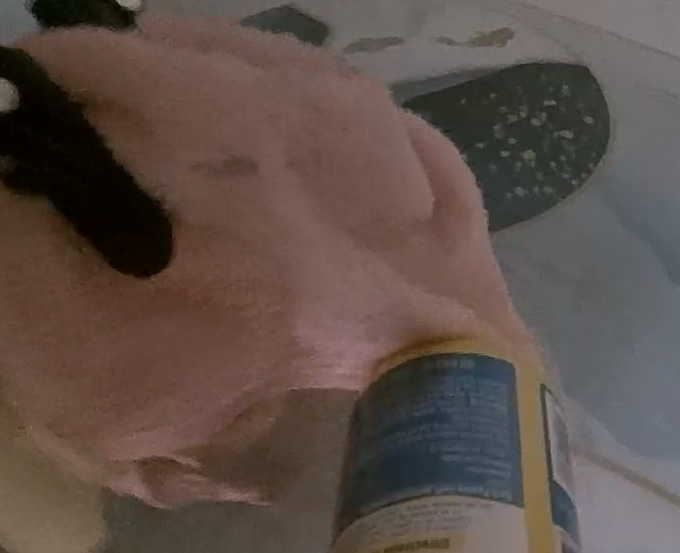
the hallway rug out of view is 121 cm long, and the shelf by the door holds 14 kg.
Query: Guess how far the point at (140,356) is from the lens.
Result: Around 6.1 in.
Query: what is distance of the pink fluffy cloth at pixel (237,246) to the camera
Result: Around 5.9 in.
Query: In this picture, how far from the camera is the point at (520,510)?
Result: Around 5.4 in.
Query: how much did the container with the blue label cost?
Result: i can't tell its price from the photo.
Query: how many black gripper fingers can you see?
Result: two
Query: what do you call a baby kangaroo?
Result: a joey
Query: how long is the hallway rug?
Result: 121 cm
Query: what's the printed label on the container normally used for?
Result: giving information about the product
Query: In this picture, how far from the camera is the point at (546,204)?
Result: Around 12.5 in.
